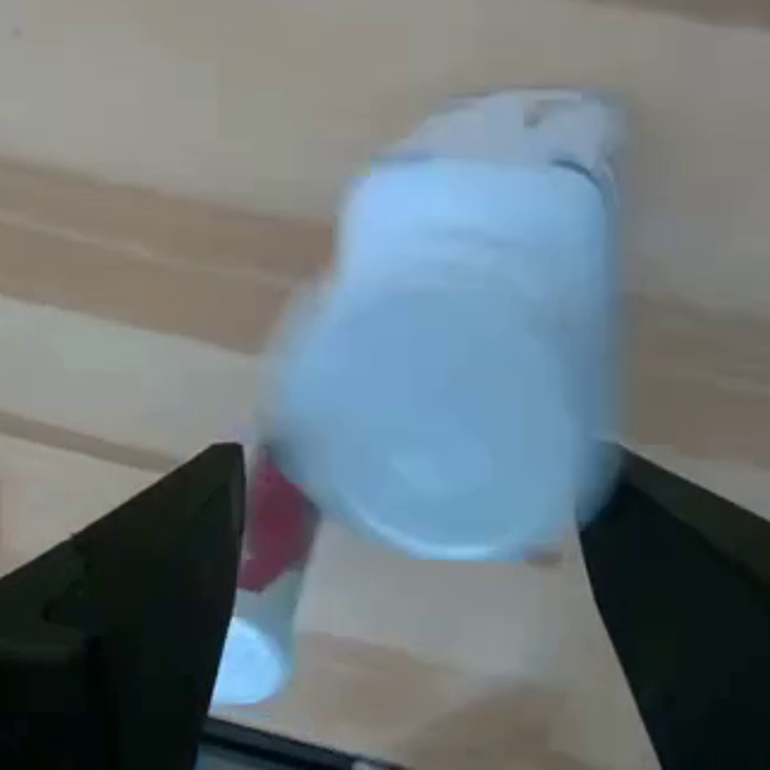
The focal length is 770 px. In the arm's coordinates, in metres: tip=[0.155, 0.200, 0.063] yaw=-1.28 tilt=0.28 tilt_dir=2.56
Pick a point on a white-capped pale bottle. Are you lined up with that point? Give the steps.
White-capped pale bottle: at (457, 400)
Spot straight below the gripper: (413, 475)
Offset right in the picture ~ 0.006 m
Offset up in the picture ~ 0.020 m
Picture right, in the arm's axes = (cos(yaw), sin(yaw)) = (cos(-1.28), sin(-1.28)) = (0.287, -0.958)
Picture up, in the arm's axes = (-sin(yaw), cos(yaw)) = (0.958, 0.287)
Move = offset right * picture right + offset up * picture up = 0.006 * (0.287, -0.958) + 0.020 * (0.958, 0.287) = (0.021, 0.000) m
New position = tip + move = (0.155, 0.200) + (0.021, 0.000) = (0.176, 0.200) m
Distance to move = sqrt(0.021**2 + 0.000**2) = 0.021 m
Lined up (within 0.02 m)? 0.021 >= 0.02, so no
